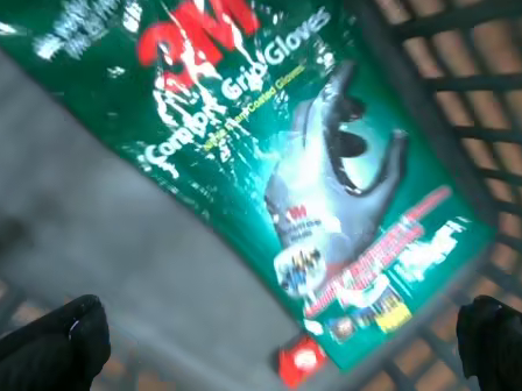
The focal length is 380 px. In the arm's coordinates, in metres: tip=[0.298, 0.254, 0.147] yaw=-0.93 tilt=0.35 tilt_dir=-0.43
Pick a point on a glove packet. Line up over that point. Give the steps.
Glove packet: pixel (263, 157)
Going straight down, the gripper lands at: (216, 179)
Error right in the image ≈ 0.027 m
Error up in the image ≈ 0.011 m
Image right, in the arm's axes = (cos(yaw), sin(yaw)) = (cos(-0.93), sin(-0.93)) = (0.598, -0.802)
Image up, in the arm's axes = (-sin(yaw), cos(yaw)) = (0.802, 0.598)
Move = error right × image right + error up × image up = 0.027 × (0.598, -0.802) + 0.011 × (0.802, 0.598) = (0.025, -0.015) m
Target = tip + move = (0.298, 0.254) + (0.025, -0.015) = (0.323, 0.239) m
Distance to move = √(0.025² + (-0.015)²) = 0.029 m
Lined up before the move (within 0.02 m)? 0.029 ≥ 0.02, so no
